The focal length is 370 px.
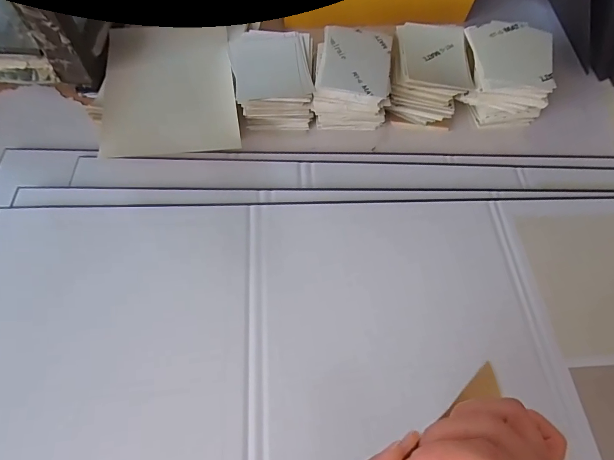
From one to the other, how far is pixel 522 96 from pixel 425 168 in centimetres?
14.1

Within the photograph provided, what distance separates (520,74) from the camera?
0.455 meters

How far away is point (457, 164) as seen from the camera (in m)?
0.484

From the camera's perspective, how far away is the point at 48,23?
40.8 centimetres

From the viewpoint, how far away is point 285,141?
49.1 centimetres

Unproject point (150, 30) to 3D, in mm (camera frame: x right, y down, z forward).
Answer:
(-218, -277, 517)

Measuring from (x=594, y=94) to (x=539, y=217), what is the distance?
0.214 metres

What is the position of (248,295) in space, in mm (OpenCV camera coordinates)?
(-59, 67, 376)

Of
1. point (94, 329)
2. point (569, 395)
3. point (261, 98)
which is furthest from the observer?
point (261, 98)

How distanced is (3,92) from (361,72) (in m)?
0.471

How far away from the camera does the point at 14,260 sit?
367 mm

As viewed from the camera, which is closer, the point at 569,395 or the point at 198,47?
the point at 569,395

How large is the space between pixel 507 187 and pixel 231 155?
354 mm

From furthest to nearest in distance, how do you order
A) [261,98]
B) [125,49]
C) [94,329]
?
[125,49] → [261,98] → [94,329]

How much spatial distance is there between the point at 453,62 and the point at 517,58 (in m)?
0.074

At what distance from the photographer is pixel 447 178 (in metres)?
0.472

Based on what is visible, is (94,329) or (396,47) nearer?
(94,329)

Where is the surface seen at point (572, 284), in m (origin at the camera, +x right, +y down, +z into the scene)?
(0.360, 0.074, 0.506)

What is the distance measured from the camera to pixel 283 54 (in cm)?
47.9

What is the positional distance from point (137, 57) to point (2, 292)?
327 millimetres

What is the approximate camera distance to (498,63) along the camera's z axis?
0.465m

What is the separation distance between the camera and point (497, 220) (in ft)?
1.423

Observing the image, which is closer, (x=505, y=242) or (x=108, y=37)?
(x=505, y=242)
